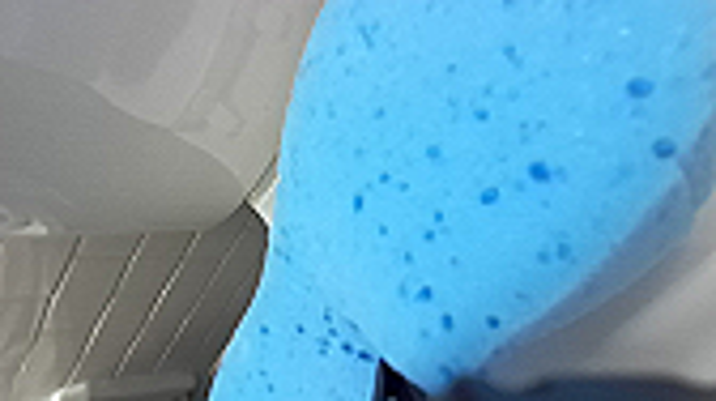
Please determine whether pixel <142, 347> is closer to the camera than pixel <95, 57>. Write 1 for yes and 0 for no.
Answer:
0
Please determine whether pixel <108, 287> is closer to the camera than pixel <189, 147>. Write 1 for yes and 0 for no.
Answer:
0
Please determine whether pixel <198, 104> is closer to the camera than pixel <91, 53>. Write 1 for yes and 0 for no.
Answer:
0
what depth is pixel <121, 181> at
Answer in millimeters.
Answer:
About 299 mm
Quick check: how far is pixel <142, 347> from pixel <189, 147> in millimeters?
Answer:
About 597 mm
